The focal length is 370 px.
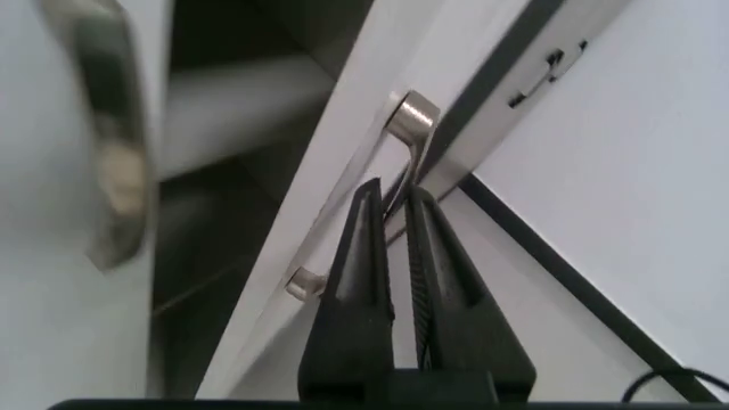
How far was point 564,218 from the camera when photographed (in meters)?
1.090

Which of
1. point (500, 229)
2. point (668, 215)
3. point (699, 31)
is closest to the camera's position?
point (699, 31)

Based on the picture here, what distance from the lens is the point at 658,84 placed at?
833 millimetres

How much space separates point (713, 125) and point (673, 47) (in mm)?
201

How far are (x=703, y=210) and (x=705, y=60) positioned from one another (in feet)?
1.177

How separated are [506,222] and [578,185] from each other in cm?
24.0

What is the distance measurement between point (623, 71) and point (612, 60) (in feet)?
0.116

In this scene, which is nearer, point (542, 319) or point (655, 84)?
point (655, 84)

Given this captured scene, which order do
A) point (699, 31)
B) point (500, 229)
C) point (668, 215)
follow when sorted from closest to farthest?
point (699, 31) → point (668, 215) → point (500, 229)

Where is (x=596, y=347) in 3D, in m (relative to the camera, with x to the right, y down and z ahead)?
(0.616, 0.369, 0.963)

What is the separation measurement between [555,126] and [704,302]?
60.1 centimetres

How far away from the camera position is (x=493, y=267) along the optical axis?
1.093m

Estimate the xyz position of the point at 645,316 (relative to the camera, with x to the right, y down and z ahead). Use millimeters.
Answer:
(751, 287, 969)

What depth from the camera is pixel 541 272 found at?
1186 mm

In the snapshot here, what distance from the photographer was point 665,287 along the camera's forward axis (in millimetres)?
992

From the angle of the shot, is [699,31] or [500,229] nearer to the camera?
[699,31]

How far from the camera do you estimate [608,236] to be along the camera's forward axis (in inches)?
41.28

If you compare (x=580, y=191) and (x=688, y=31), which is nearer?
(x=688, y=31)

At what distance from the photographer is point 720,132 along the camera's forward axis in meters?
0.817

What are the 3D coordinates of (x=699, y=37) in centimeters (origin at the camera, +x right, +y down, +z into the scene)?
(70.5, -35.7, 76.5)

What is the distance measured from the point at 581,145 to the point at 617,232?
27.9 cm

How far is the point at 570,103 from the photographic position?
3.096ft

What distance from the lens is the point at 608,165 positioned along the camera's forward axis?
0.964 m
